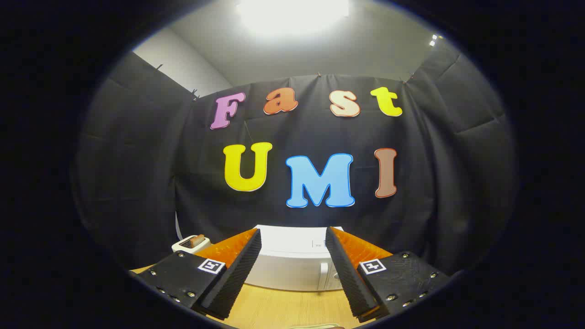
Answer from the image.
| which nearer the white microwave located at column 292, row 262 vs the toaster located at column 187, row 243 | The white microwave |
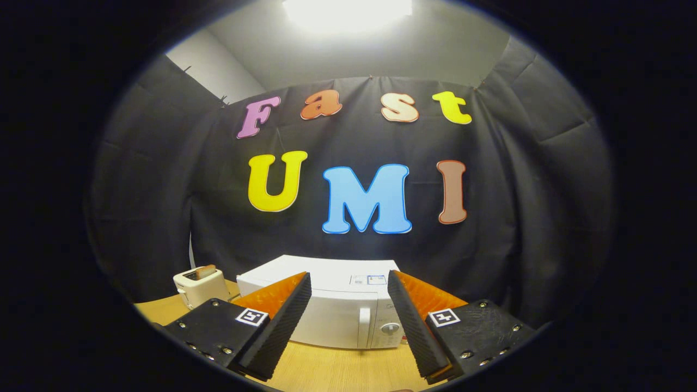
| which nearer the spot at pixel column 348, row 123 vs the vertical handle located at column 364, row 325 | The vertical handle located at column 364, row 325 |
